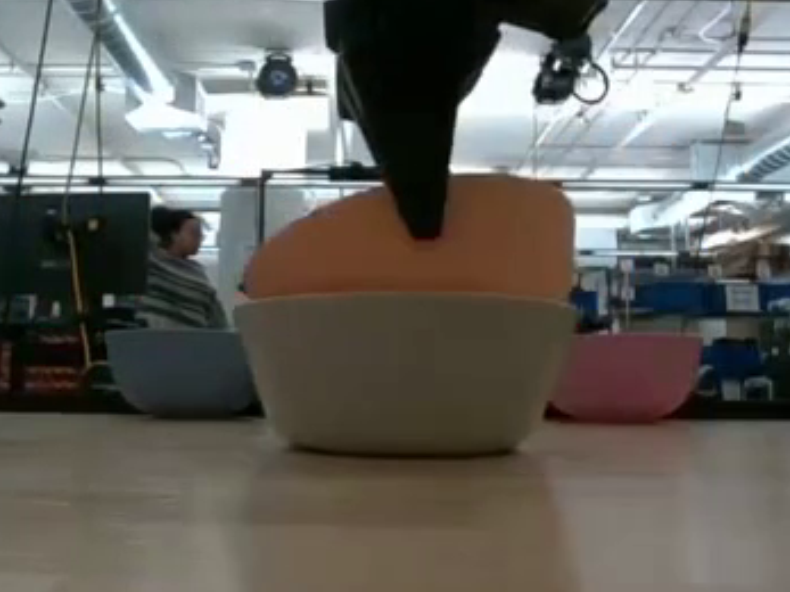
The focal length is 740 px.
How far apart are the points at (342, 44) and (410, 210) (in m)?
0.067
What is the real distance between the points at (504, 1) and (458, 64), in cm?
5.7
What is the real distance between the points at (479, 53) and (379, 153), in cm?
5.3
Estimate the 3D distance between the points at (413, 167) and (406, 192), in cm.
1.0
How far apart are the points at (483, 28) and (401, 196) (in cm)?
6.8
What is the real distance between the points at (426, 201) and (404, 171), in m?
0.015
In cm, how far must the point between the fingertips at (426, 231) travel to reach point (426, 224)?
0.6
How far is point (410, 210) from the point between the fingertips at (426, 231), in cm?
1.2
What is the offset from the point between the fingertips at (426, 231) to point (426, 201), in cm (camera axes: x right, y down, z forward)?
-0.1, -1.1, -0.8
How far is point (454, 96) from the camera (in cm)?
28.0
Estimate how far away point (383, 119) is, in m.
0.282
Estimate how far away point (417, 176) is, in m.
0.288
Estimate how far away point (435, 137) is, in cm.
28.5
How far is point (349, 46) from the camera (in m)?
0.265
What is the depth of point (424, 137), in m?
0.285
